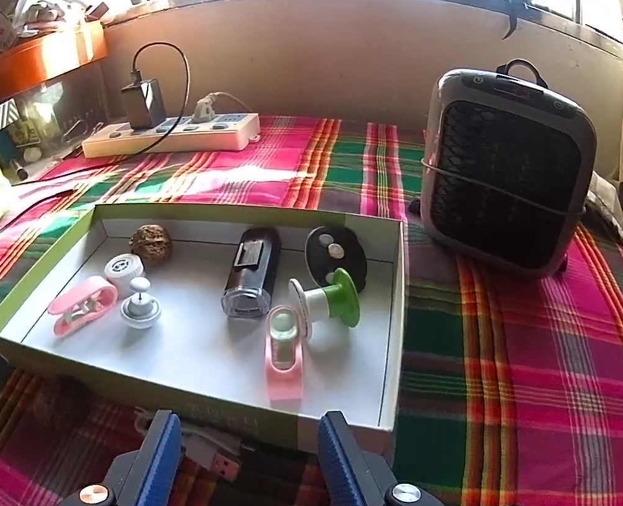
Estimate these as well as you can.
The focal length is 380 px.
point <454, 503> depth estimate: 13.4 cm
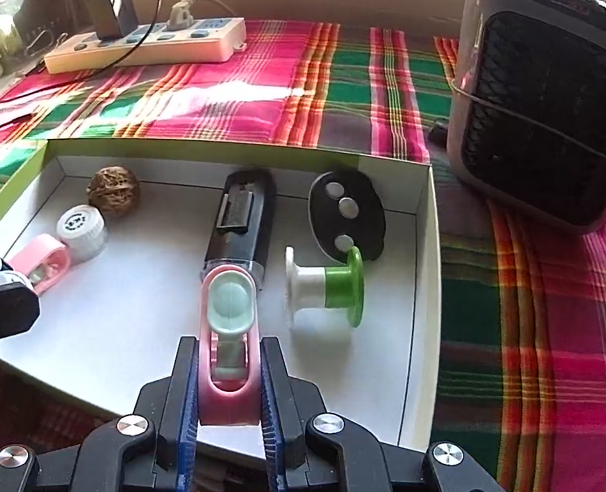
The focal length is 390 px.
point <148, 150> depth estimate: 21.2 cm
